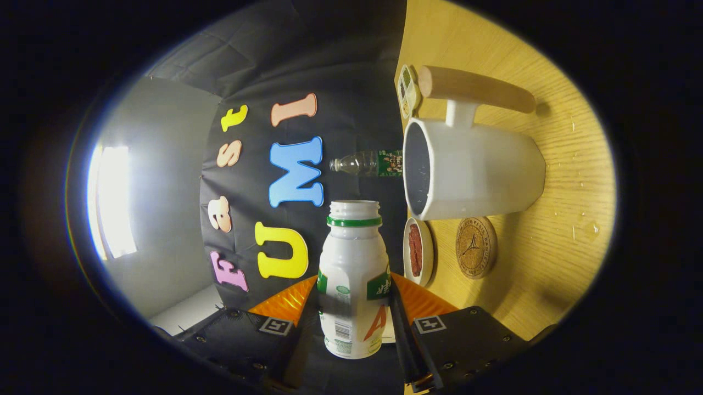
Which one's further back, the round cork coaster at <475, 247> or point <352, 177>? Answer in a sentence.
I think point <352, 177>.
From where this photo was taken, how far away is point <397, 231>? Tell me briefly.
Estimated at 71 cm.
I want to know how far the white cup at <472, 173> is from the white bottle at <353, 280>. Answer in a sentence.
It's about 9 cm.
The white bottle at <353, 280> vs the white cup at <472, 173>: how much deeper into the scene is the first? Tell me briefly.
By about 3 cm.
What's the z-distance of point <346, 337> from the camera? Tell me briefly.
Roughly 10 cm from the viewpoint.
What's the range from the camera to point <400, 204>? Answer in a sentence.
Its depth is about 71 cm.
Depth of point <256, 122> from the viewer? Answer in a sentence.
I'd say 83 cm.
